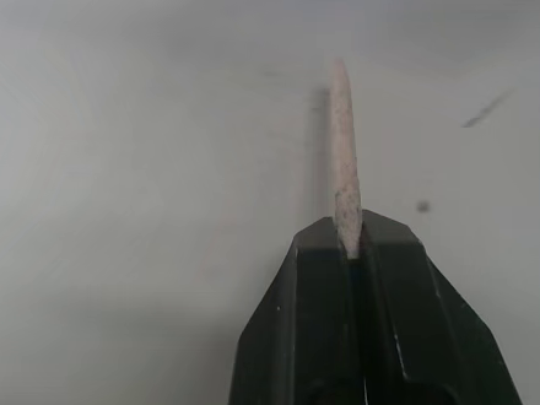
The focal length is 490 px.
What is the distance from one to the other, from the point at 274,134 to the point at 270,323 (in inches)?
2.21

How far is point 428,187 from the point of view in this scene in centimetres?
10.8

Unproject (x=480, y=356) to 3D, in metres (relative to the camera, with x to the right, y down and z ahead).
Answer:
(0.027, 0.020, 0.062)

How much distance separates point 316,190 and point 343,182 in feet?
0.044

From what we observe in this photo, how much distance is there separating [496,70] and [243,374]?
0.337 ft

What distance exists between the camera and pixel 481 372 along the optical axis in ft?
0.196

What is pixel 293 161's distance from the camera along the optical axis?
0.112 m

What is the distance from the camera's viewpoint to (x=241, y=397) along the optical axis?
0.062 m

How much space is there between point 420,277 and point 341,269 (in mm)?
12

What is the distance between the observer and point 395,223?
8.7cm

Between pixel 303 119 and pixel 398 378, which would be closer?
pixel 398 378

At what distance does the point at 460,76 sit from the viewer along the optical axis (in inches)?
4.72

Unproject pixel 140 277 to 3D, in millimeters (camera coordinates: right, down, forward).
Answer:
(-26, 15, 101)

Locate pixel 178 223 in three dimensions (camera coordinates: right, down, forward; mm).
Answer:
(-20, 5, 107)

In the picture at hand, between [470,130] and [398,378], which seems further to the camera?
[470,130]

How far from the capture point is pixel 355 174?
0.328 ft

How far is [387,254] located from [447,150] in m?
0.049

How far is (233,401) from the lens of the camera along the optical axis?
6.2 cm

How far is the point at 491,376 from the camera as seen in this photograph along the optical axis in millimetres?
60

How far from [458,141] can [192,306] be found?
2.80 inches
